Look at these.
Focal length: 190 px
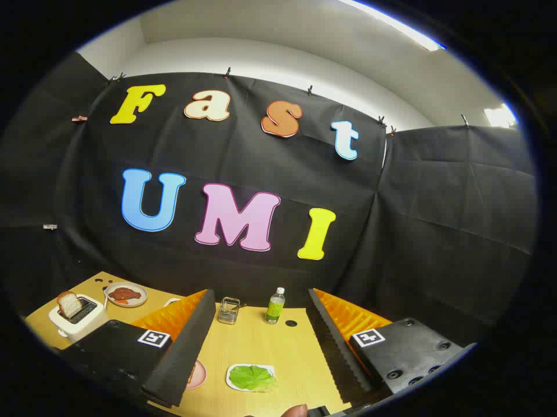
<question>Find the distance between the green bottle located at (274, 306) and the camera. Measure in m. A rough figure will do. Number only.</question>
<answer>0.65</answer>
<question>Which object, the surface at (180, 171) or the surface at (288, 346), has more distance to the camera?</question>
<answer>surface at (180, 171)</answer>
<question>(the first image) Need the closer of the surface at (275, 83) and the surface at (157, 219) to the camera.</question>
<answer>surface at (157, 219)</answer>
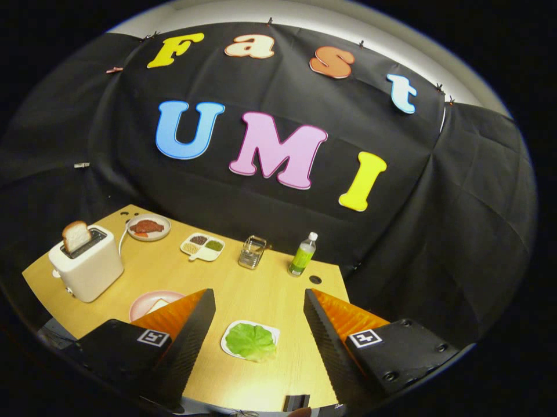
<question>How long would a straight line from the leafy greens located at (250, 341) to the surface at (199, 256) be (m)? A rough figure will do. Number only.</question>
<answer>0.41</answer>
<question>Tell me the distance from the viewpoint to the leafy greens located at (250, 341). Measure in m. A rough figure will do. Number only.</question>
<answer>0.37</answer>
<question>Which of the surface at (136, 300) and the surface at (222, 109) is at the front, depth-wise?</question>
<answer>surface at (136, 300)</answer>
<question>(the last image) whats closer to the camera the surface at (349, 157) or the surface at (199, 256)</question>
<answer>surface at (199, 256)</answer>
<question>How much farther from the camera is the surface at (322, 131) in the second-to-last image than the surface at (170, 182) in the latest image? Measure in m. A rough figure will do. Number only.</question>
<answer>0.13</answer>
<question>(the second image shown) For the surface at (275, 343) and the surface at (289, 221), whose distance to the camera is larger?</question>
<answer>surface at (289, 221)</answer>
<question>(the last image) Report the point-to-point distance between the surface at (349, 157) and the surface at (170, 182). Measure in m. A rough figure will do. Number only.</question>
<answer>0.82</answer>
